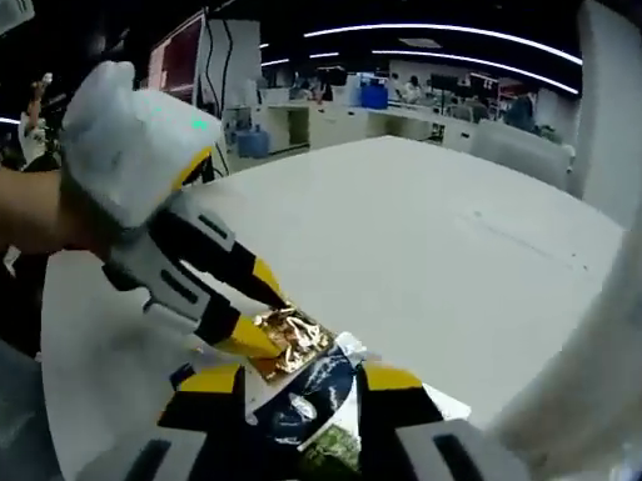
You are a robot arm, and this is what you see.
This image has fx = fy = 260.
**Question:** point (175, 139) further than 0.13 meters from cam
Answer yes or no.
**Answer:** no

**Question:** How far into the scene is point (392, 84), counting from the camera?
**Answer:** 4.546 meters

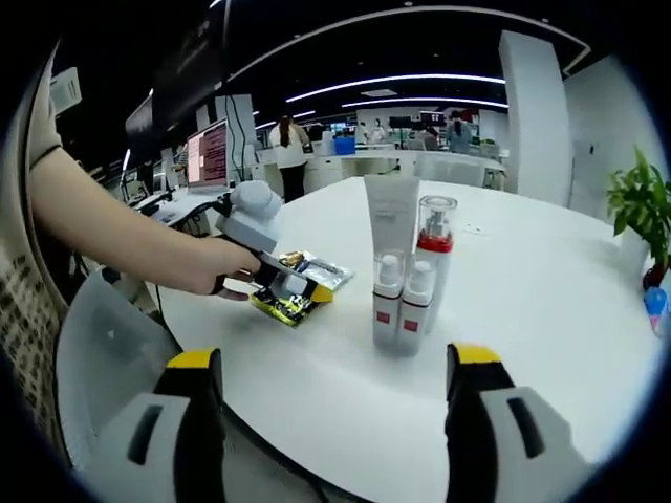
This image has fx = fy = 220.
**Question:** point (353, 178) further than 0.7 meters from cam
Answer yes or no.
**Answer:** yes

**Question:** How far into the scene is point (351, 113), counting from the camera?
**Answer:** 5.022 meters

